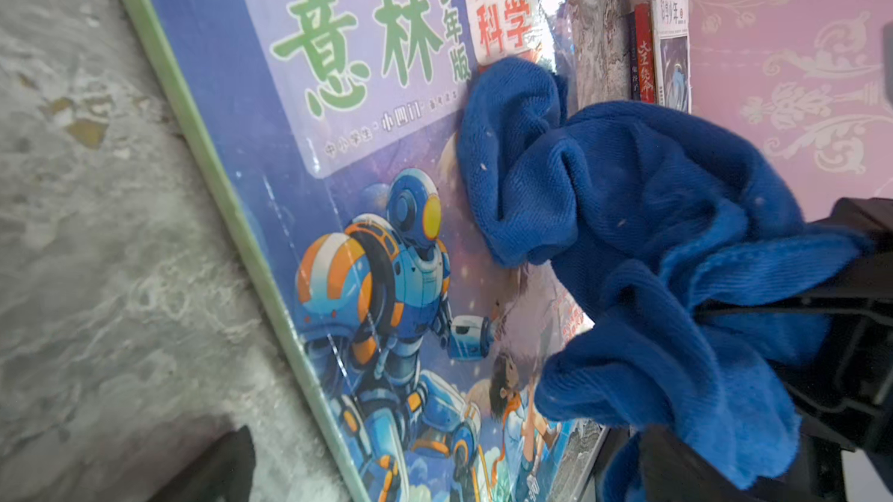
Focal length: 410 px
Would the hand remain short of the book @ x=325, y=13 following a 4.1 centimeters forward move along its axis? True or false?
true
Up-down offset from the TCP line to the cloth @ x=657, y=211, per the wrist camera? Give it in cm.
Moving 1.8 centimeters up aligns it.
How much reach is still needed along the approach axis to get level with the cloth @ x=657, y=211? Give it in cm.
8.3 centimeters ahead.
Please check if the fingers are aligned to the book @ x=325, y=13 within 4.8 centimeters. True or false?
false
sideways offset the cloth @ x=657, y=211 vs gripper
Give it in cm.
8.4 centimeters to the right to line up with the cloth @ x=657, y=211.
